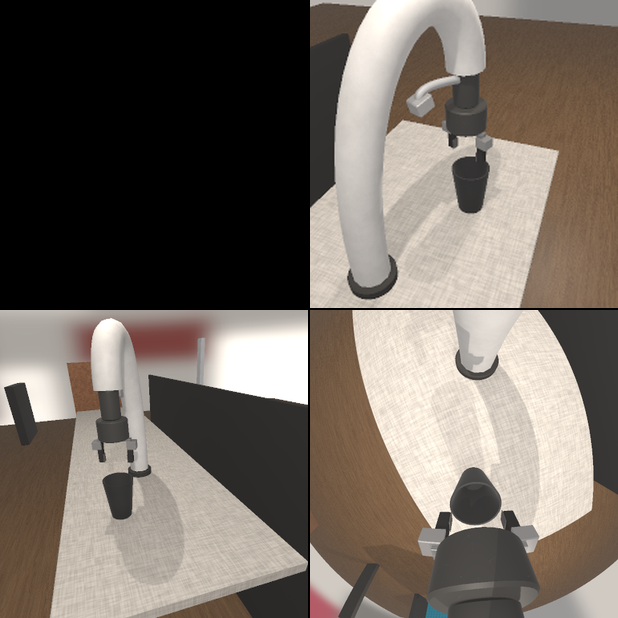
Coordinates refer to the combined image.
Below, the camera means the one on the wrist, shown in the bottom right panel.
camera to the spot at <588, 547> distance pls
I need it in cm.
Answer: 131.4 centimetres
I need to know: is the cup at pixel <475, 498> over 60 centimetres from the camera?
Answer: no
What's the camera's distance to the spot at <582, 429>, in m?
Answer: 0.282 metres
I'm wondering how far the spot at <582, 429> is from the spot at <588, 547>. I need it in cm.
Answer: 229.7 centimetres
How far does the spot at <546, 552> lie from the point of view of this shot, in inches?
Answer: 50.5 inches
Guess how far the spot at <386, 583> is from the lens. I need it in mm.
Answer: 1640 millimetres
